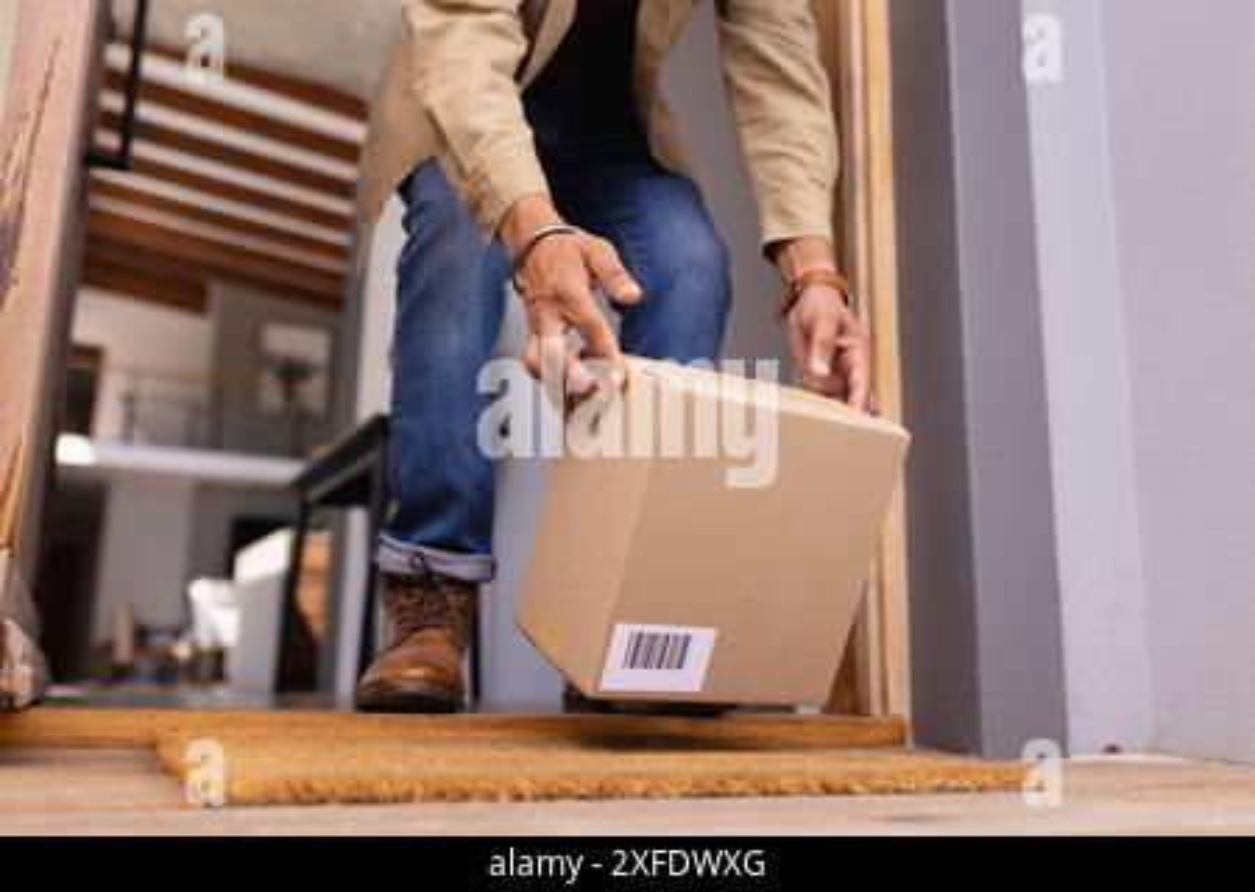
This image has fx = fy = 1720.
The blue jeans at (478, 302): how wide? 0.38m
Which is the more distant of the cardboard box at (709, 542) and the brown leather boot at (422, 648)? the brown leather boot
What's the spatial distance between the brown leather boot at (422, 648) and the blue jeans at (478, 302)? 0.40m
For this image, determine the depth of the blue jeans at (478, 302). 1.96m
